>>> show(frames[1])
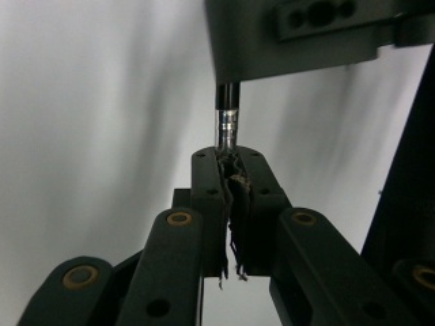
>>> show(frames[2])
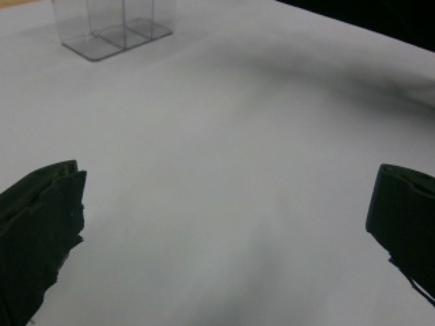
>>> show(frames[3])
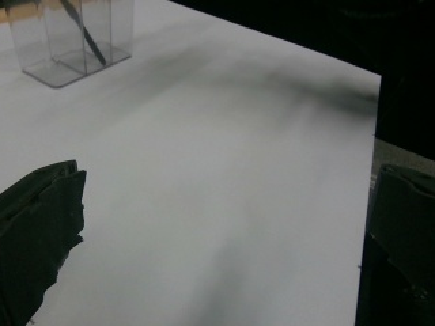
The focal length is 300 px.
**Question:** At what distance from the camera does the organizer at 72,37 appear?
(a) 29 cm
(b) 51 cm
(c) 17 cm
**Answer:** a

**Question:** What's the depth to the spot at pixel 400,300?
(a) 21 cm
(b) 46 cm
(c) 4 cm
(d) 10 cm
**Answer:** a

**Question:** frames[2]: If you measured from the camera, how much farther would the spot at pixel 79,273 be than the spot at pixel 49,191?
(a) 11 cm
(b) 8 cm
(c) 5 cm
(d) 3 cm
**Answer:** b

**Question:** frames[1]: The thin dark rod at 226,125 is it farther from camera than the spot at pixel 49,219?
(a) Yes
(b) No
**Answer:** b

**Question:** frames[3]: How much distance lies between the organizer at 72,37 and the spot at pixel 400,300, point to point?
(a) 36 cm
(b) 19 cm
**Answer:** a

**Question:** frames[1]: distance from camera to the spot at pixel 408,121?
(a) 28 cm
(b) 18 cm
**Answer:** b

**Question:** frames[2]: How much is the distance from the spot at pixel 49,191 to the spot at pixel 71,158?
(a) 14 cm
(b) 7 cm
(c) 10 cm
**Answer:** a

